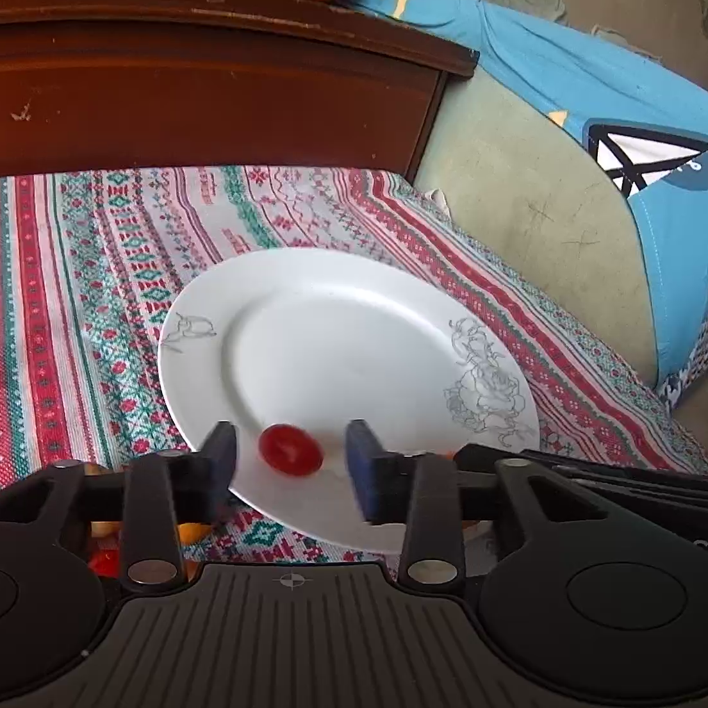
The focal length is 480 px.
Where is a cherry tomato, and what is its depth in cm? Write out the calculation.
Position in the image: (291, 450)
Opposite edges: (260, 435), (320, 467)
Apparent span = √((320 - 260)² + (467 - 435)²) = 68 px
Physical span ≈ 2.8 cm
Distance = focal length × physical span / apparent span = 480 × 2.8 / 68 = 19.8 cm
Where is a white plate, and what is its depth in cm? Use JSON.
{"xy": [337, 285], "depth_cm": 30.2}
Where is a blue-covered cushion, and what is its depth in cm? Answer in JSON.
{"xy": [644, 131], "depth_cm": 27.2}
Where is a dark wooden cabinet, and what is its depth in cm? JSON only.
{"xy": [178, 92], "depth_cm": 31.9}
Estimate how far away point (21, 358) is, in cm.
20.5
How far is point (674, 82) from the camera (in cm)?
24.7
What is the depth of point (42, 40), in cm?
24.5
